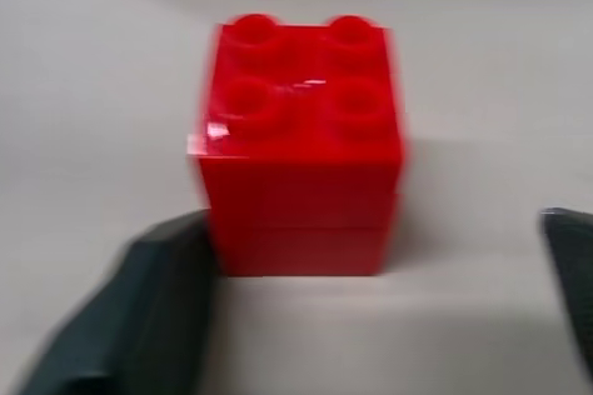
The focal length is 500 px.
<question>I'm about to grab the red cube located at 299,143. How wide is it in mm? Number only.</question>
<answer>31</answer>
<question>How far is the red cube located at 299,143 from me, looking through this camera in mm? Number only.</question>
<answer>74</answer>
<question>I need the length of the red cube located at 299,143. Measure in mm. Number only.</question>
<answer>46</answer>
